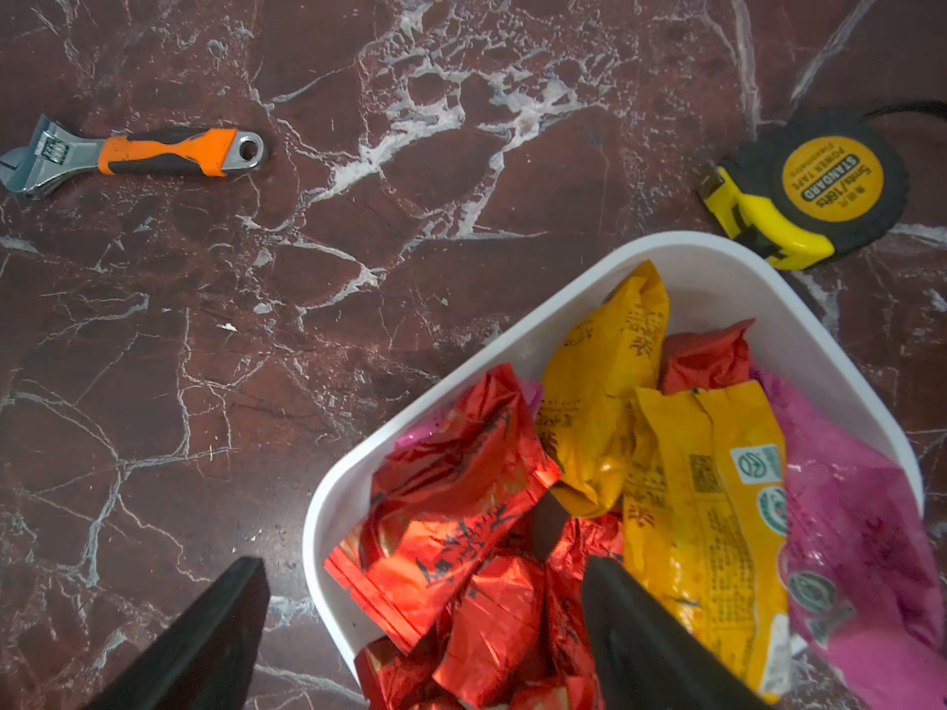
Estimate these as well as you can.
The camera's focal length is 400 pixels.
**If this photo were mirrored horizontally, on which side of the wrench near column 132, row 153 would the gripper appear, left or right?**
left

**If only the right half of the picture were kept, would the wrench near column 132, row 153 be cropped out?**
yes

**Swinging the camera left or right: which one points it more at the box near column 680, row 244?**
right

